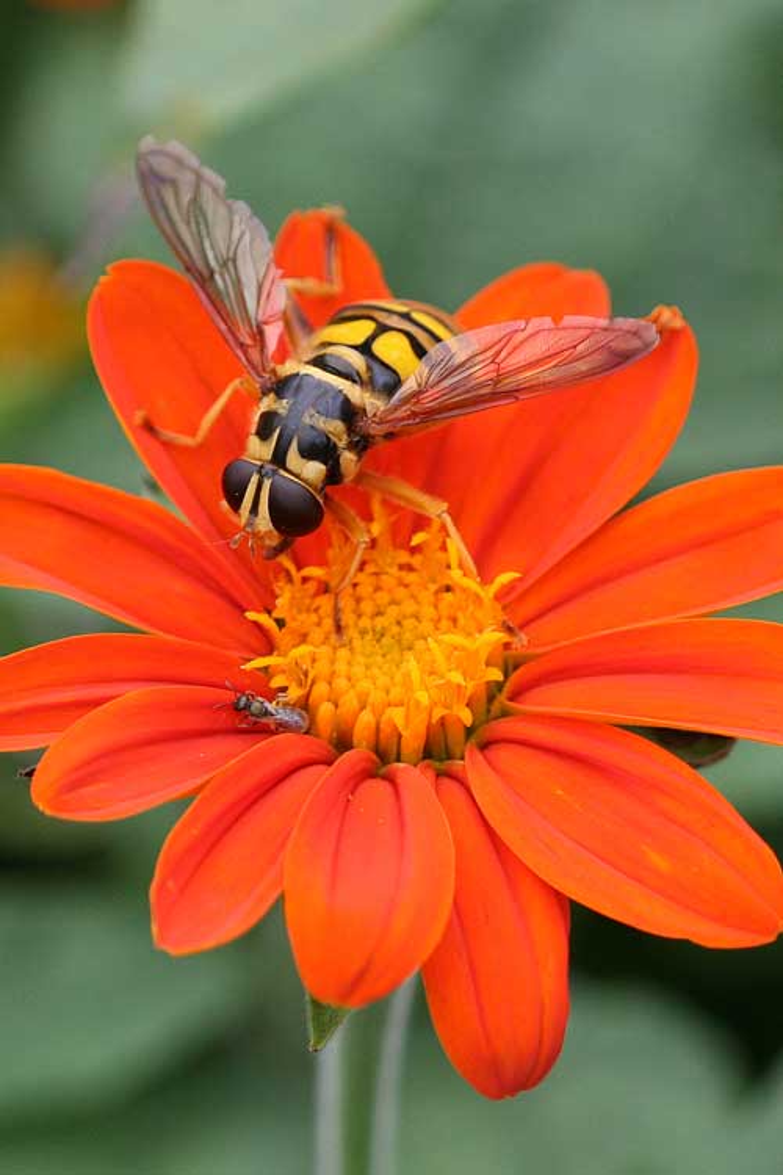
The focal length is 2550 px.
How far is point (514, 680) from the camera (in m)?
0.193
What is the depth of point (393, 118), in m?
0.258
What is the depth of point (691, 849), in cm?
17.1
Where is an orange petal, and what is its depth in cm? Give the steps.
Position in the image: (498, 961)
Opposite edges: (454, 779), (511, 1095)
Apparent span = √((511 − 454)² + (1095 − 779)²) = 321 px
Actual span ≈ 2.1 cm
Distance from the camera = focal length × actual span / apparent span = 2550 × 2.1 / 321 = 16.7 cm
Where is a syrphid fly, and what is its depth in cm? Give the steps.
Position in the image: (343, 364)
Opposite edges: (151, 213), (606, 373)
Apparent span = √((606 − 151)² + (373 − 213)²) = 482 px
Actual span ≈ 3.7 cm
Distance from the camera = focal length × actual span / apparent span = 2550 × 3.7 / 482 = 19.6 cm
